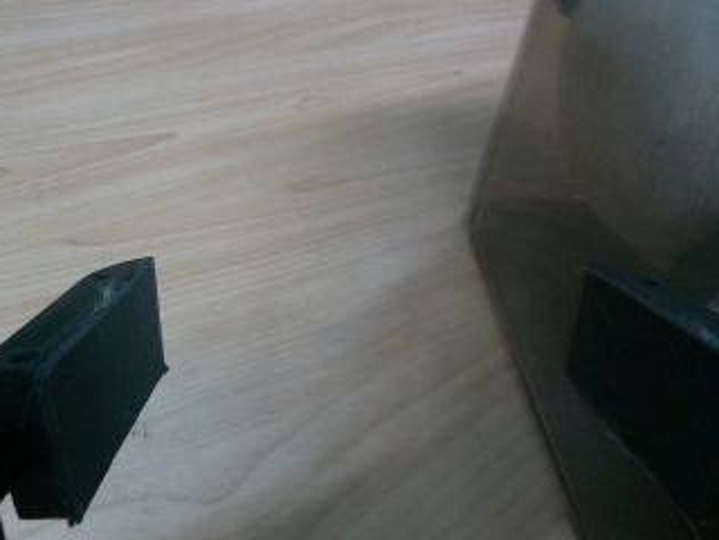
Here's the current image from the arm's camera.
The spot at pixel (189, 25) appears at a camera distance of 28.8 cm.
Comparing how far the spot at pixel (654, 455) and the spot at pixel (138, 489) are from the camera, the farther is the spot at pixel (138, 489).
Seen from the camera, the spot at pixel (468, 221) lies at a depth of 21.7 cm.
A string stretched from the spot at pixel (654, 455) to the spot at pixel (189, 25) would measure 31.2 cm.
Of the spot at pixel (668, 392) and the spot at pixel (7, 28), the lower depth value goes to the spot at pixel (668, 392).
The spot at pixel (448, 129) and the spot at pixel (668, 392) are 20.4 cm apart.
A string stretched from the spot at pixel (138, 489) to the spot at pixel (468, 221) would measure 16.1 cm.
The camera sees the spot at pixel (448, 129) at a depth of 25.9 cm.
